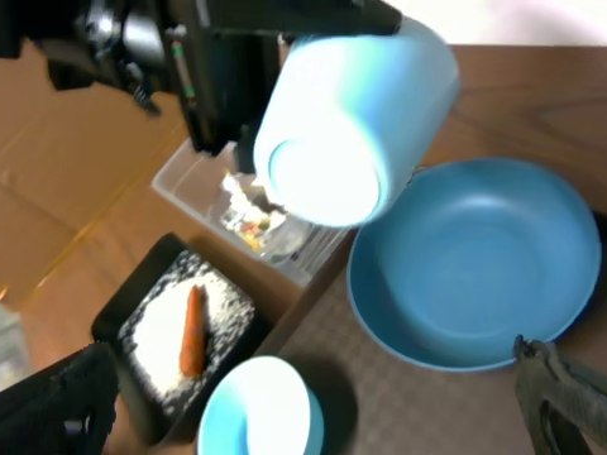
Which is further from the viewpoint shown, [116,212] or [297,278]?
[116,212]

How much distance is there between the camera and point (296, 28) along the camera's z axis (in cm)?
16.4

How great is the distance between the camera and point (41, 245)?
2.838 feet

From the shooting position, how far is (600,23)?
0.425 metres

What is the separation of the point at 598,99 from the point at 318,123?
15.97 inches

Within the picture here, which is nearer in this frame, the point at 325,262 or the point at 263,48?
the point at 263,48

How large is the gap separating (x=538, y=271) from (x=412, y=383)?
143 millimetres

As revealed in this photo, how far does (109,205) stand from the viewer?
36.08 inches

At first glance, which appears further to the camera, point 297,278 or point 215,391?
point 297,278

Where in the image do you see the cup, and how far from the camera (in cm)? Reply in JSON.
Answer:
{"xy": [348, 120], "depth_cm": 14.3}

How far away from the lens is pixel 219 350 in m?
0.488

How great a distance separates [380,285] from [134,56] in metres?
0.293

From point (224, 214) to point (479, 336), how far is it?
0.404 metres

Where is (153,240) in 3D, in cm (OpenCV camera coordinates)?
(-26.3, 2.3, 72.3)

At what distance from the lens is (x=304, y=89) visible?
15.6 centimetres

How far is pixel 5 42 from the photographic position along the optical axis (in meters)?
0.196

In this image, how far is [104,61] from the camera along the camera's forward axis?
21.0cm

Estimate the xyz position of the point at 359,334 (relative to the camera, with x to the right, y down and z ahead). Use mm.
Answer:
(56, 105, 405)
